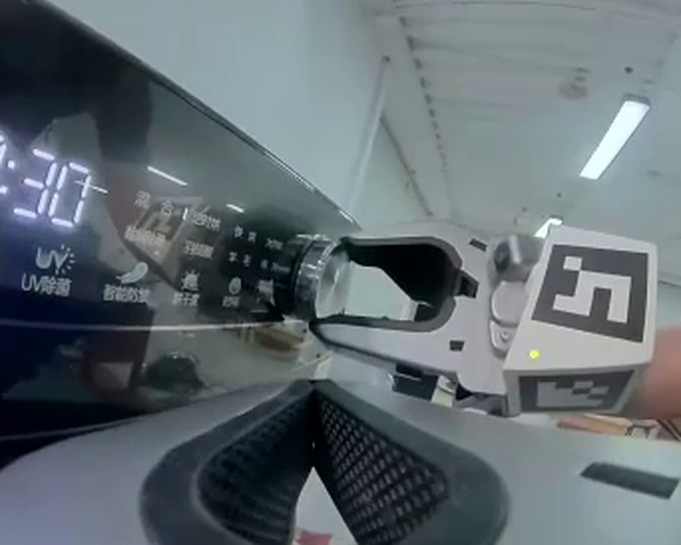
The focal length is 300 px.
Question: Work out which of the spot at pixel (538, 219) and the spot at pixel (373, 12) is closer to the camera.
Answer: The spot at pixel (373, 12).

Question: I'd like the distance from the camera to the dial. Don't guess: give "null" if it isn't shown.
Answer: About 18.9 cm.

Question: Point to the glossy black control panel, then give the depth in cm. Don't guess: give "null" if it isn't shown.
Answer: (68, 255), 7.1 cm

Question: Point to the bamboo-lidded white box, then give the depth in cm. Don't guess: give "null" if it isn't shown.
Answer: null

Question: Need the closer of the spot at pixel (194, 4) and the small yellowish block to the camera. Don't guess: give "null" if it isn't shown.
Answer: null

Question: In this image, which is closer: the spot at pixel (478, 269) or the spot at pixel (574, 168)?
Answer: The spot at pixel (478, 269).

